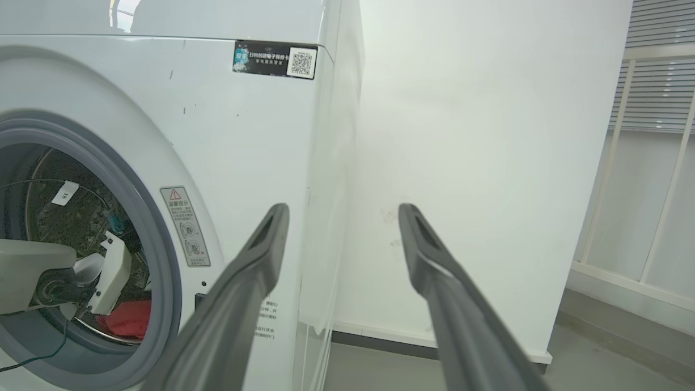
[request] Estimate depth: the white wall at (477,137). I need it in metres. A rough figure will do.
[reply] About 0.82 m.
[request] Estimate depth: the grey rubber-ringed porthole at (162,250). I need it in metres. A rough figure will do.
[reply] About 0.27 m.
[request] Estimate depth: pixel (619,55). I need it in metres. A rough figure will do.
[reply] About 0.73 m.
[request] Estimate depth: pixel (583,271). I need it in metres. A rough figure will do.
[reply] About 1.25 m.
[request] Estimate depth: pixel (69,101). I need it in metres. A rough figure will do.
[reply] About 0.26 m.
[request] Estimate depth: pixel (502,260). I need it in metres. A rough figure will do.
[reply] About 0.86 m.
